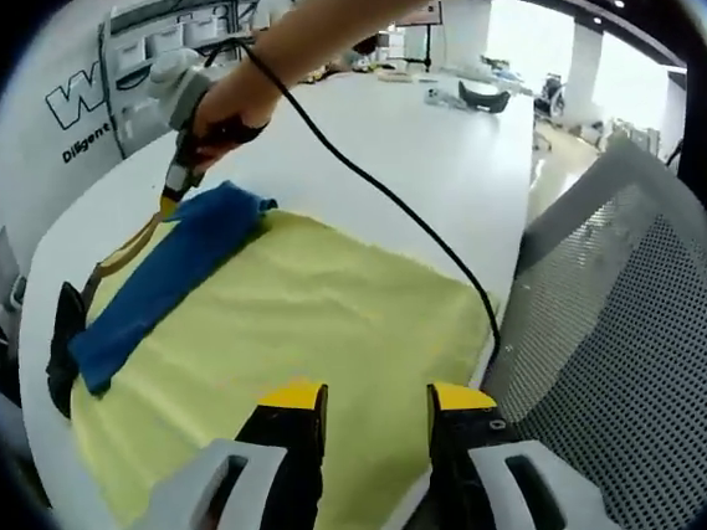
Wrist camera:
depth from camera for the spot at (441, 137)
44.4 cm
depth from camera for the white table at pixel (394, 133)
45.7 cm
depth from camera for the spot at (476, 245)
23.7 cm
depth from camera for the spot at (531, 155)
41.0 cm
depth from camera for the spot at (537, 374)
14.3 cm
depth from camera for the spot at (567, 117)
292.3 cm
